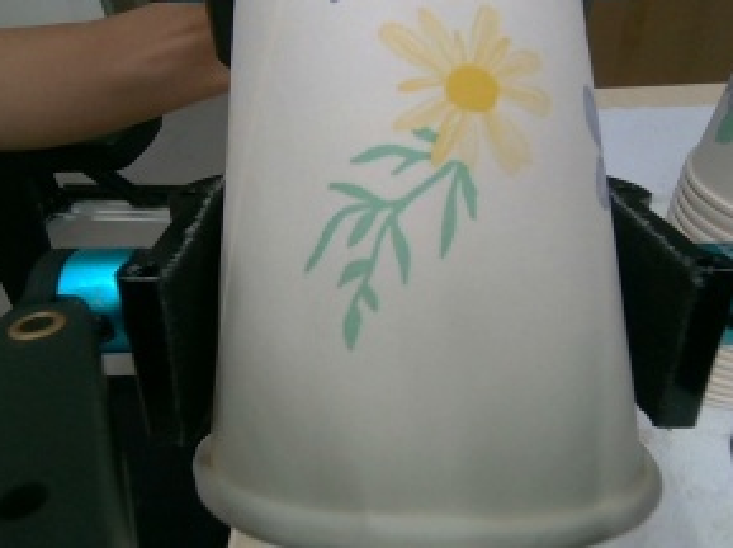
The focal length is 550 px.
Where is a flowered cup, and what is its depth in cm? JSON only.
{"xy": [424, 414], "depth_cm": 6.4}
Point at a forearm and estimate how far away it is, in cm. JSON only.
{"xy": [26, 87], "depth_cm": 33.9}
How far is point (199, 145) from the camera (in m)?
1.731
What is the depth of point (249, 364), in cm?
7.1
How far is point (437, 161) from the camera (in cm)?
6.5
